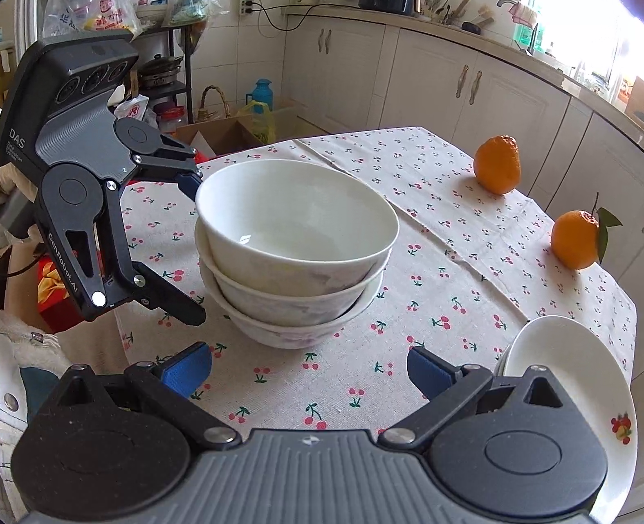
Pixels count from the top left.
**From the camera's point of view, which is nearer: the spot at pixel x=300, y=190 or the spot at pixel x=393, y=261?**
The spot at pixel x=300, y=190

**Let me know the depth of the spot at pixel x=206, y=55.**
134.1 cm

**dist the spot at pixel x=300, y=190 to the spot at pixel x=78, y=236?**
14.2 cm

